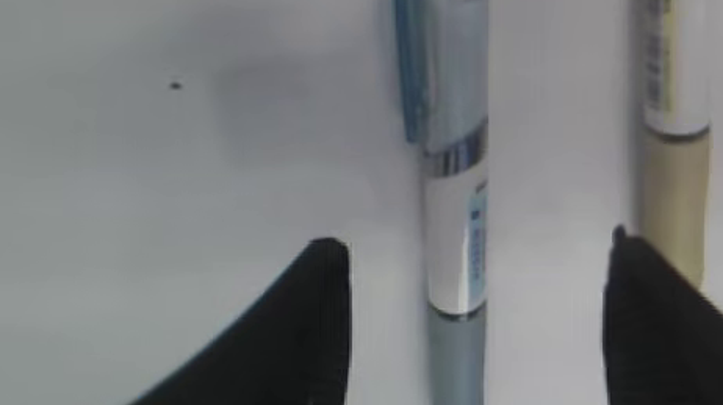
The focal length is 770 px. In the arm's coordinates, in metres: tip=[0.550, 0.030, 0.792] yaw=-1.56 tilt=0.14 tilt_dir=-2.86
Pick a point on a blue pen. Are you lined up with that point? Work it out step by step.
Blue pen: at (456, 213)
Going straight down, the gripper lands at: (472, 209)
Error right in the picture ≈ -0.003 m
Error up in the picture ≈ -0.001 m
Picture right, in the arm's axes = (cos(yaw), sin(yaw)) = (cos(-1.56), sin(-1.56)) = (0.011, -1.000)
Picture up, in the arm's axes = (-sin(yaw), cos(yaw)) = (1.000, 0.011)
Move = error right × picture right + error up × picture up = -0.003 × (0.011, -1.000) + (-0.001) × (1.000, 0.011) = (-0.001, 0.003) m
Target = tip + move = (0.550, 0.030) + (-0.001, 0.003) = (0.549, 0.033) m
Distance to move = √((-0.001)² + 0.003²) = 0.003 m
Lined up (within 0.02 m)? 0.003 < 0.02, so yes
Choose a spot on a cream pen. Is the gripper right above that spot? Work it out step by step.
Cream pen: at (675, 55)
Going straight down, the gripper lands at: (472, 209)
Error right in the picture ≈ 0.033 m
Error up in the picture ≈ 0.030 m
Picture right, in the arm's axes = (cos(yaw), sin(yaw)) = (cos(-1.56), sin(-1.56)) = (0.011, -1.000)
Picture up, in the arm's axes = (-sin(yaw), cos(yaw)) = (1.000, 0.011)
Move = error right × picture right + error up × picture up = 0.033 × (0.011, -1.000) + 0.030 × (1.000, 0.011) = (0.030, -0.033) m
Target = tip + move = (0.550, 0.030) + (0.030, -0.033) = (0.580, -0.003) m
Distance to move = √(0.030² + (-0.033)²) = 0.045 m
Lined up (within 0.02 m)? 0.045 ≥ 0.02, so no
